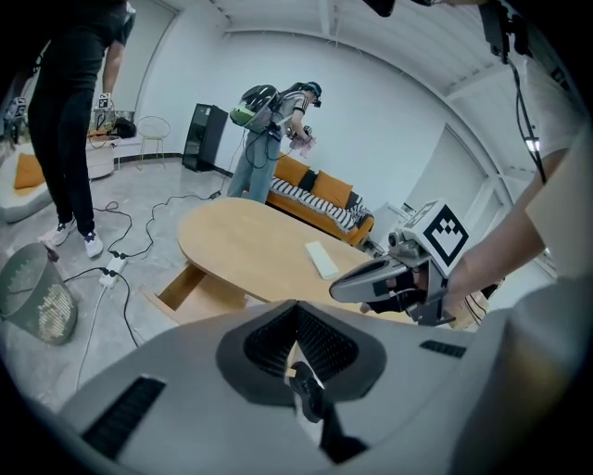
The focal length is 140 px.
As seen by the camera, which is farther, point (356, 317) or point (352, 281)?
point (352, 281)

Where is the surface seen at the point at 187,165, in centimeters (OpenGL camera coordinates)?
(-170.6, 109.8, -177.4)

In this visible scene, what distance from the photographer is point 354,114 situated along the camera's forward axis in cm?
147.5

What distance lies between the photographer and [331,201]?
5.867 ft

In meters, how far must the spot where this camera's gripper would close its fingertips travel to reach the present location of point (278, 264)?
0.308

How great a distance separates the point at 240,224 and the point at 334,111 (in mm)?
2050

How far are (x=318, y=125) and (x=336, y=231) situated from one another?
1.468m

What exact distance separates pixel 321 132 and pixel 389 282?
6.978ft

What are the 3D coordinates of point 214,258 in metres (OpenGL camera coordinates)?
(-0.206, -0.060, -0.327)

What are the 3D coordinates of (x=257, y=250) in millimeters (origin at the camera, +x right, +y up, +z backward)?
(-117, -49, -419)

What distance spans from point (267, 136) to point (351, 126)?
52.30 inches

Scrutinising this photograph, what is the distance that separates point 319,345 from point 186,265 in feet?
1.232

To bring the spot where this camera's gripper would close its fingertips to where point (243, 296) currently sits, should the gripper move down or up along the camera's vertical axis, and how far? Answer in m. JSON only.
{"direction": "down", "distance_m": 0.125}

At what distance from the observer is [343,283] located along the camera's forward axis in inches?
6.76

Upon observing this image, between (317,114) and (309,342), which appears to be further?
(317,114)

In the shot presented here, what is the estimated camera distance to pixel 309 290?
37.7 centimetres

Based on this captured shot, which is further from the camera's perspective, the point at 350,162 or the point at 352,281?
the point at 350,162

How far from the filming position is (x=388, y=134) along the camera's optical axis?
1.494 m

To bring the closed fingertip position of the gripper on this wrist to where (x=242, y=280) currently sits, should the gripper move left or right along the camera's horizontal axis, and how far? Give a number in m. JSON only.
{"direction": "left", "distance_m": 0.134}

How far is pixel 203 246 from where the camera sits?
33.8cm

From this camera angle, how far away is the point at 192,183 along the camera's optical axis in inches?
58.96

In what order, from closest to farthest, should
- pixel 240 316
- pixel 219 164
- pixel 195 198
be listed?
pixel 240 316 → pixel 195 198 → pixel 219 164

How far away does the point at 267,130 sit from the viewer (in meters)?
0.943

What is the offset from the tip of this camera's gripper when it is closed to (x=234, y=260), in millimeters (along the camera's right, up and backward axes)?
(-169, -14, -244)

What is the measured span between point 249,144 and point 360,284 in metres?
1.300

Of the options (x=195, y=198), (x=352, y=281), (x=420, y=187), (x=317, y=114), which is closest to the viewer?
(x=352, y=281)

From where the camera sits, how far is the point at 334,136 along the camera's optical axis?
1.661 metres
